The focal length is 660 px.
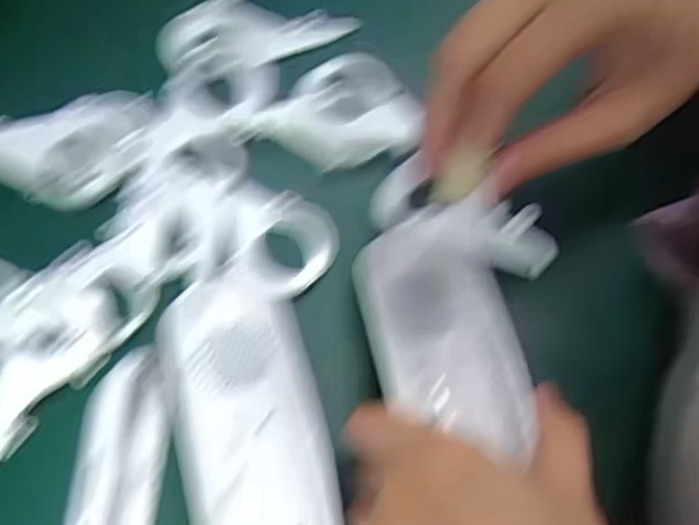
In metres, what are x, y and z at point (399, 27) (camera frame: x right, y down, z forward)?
(0.028, -0.151, 0.472)

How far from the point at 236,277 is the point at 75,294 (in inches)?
3.01

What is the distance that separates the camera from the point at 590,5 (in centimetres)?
25.9

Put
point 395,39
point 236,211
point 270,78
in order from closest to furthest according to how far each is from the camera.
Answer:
point 236,211 < point 270,78 < point 395,39

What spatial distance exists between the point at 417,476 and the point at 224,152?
19.4cm

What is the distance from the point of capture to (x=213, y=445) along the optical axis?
26.1 cm

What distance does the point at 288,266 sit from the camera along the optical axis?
0.33 meters

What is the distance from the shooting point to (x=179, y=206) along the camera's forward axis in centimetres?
32.0

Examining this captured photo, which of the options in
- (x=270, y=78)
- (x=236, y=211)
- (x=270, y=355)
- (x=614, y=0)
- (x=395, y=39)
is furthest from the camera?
(x=395, y=39)

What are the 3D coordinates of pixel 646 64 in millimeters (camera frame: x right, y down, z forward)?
(103, -68, 271)

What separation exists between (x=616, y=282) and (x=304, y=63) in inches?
7.82

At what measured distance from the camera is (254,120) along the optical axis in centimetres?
35.1

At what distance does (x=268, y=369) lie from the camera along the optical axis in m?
0.29

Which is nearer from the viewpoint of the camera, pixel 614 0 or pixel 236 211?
pixel 614 0

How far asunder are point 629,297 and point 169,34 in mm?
276

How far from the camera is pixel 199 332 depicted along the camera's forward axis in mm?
296

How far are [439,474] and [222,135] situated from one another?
0.673ft

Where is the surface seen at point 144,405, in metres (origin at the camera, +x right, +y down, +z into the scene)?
(-0.091, 0.063, 0.277)

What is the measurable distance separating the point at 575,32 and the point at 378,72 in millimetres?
125

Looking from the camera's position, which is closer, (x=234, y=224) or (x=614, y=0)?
(x=614, y=0)

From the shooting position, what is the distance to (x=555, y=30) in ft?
0.86

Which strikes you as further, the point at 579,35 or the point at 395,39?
the point at 395,39

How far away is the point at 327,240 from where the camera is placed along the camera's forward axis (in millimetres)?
332
